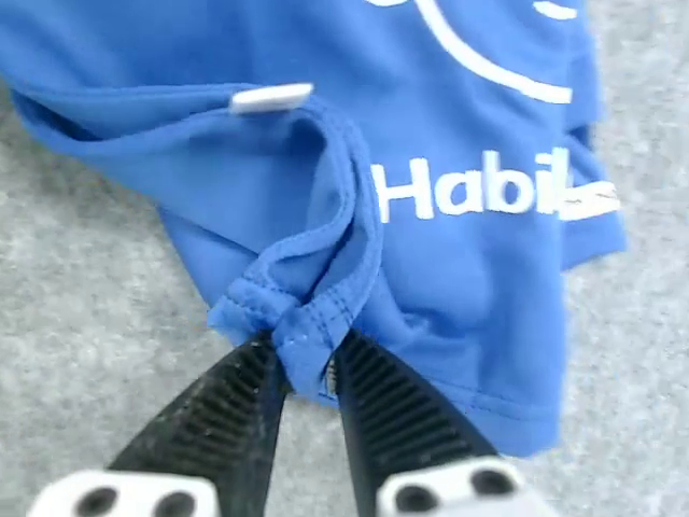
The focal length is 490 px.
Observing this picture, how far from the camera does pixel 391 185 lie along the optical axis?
0.146m

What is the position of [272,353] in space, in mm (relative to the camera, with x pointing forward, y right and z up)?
(115, -15, -24)

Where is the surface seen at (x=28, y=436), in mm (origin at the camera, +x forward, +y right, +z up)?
(161, -102, -61)

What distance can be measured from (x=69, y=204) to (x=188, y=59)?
0.184 feet

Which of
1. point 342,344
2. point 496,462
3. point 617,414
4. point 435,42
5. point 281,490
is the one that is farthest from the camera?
point 617,414

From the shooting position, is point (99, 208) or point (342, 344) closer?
point (342, 344)

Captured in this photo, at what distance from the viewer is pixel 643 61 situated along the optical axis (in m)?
0.192

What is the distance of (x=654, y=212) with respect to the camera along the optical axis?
21.8 centimetres

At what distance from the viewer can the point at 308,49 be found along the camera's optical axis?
135 millimetres

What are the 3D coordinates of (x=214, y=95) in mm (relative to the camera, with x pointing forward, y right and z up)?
(121, -30, 39)

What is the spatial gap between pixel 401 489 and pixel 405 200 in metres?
0.090

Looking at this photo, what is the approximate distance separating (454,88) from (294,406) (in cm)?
12.8

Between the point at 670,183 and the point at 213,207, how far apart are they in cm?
19.8

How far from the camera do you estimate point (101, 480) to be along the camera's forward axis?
7.4 centimetres

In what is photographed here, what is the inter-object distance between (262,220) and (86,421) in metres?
0.095

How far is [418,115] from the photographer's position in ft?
0.477

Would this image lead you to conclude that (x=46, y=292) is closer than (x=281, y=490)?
Yes

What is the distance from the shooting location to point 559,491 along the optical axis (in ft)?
0.830

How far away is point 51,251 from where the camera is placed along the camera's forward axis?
148 mm

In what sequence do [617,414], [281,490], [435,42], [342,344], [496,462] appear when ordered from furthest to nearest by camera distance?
1. [617,414]
2. [281,490]
3. [435,42]
4. [342,344]
5. [496,462]

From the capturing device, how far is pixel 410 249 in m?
0.148

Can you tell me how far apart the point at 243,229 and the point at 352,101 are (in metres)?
0.049

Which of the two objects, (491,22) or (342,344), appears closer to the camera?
(342,344)
